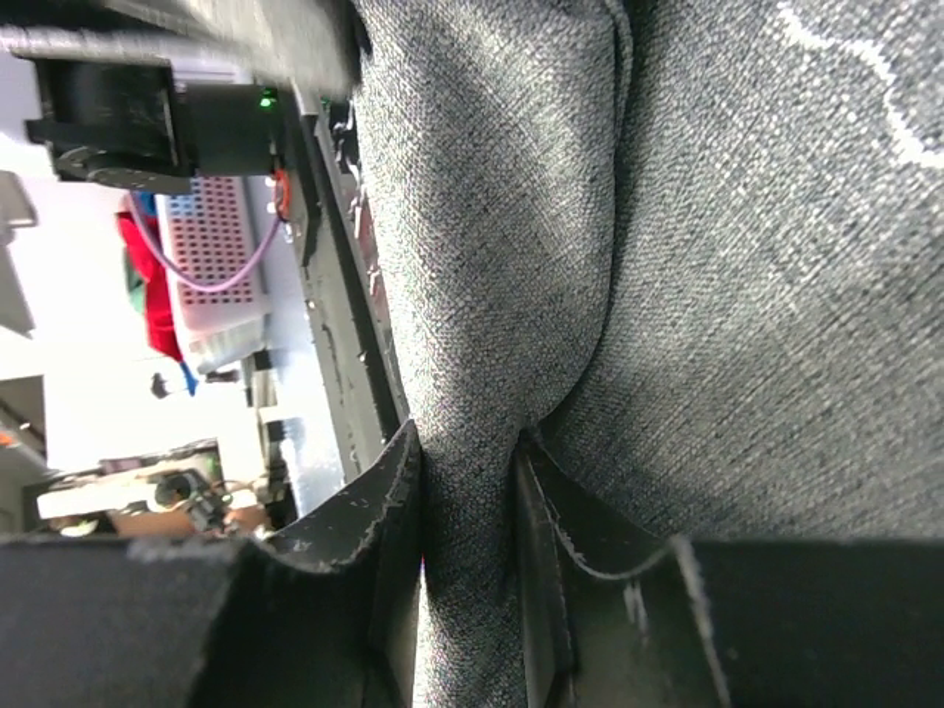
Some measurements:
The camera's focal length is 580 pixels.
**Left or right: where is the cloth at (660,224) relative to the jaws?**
right

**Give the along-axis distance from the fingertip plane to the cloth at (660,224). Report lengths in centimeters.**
approx. 0.7 centimeters

